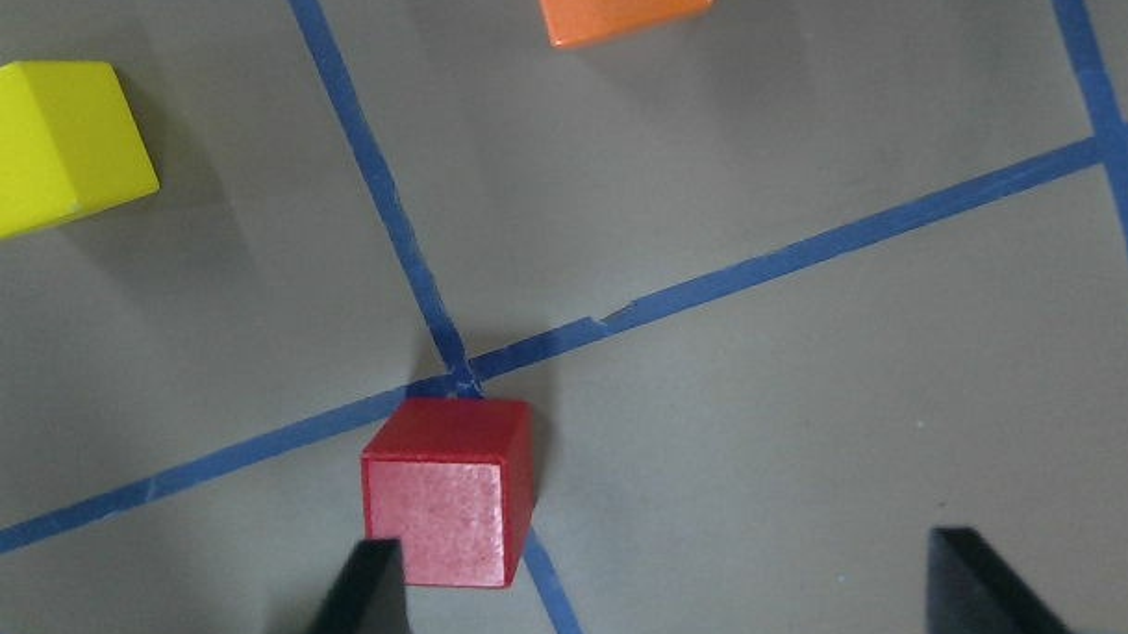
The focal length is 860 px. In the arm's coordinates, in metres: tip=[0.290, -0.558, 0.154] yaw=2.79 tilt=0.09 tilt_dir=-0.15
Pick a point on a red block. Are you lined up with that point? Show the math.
Red block: at (447, 464)
Where the gripper would land: (666, 340)
Gap right in the picture ≈ -0.071 m
Gap up in the picture ≈ -0.029 m
Picture right, in the arm's axes = (cos(yaw), sin(yaw)) = (cos(2.79), sin(2.79)) = (-0.939, 0.344)
Picture up, in the arm's axes = (-sin(yaw), cos(yaw)) = (-0.344, -0.939)
Move = gap right × picture right + gap up × picture up = -0.071 × (-0.939, 0.344) + (-0.029) × (-0.344, -0.939) = (0.077, 0.003) m
Goal = tip + move = (0.290, -0.558) + (0.077, 0.003) = (0.367, -0.555) m
Length of the move = √(0.077² + 0.003²) = 0.077 m
Lined up (within 0.02 m)? 0.077 ≥ 0.02, so no
